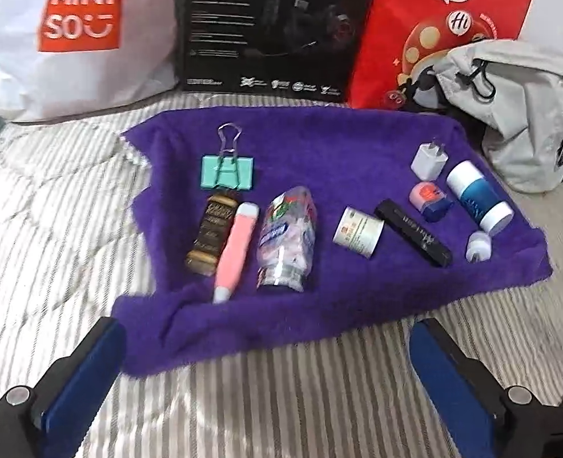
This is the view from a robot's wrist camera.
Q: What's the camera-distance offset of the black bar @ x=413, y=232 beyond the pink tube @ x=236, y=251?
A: 0.039 m.
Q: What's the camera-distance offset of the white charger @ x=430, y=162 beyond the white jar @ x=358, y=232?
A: 0.081 m.
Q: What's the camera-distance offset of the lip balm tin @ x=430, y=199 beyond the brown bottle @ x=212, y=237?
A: 0.053 m.
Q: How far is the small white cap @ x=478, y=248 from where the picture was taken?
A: 0.268 m.
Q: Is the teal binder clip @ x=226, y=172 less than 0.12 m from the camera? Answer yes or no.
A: No.
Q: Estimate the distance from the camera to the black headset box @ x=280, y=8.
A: 0.328 m.
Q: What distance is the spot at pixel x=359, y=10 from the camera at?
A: 0.336 m.
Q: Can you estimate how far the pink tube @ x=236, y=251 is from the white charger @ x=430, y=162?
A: 0.221 m.
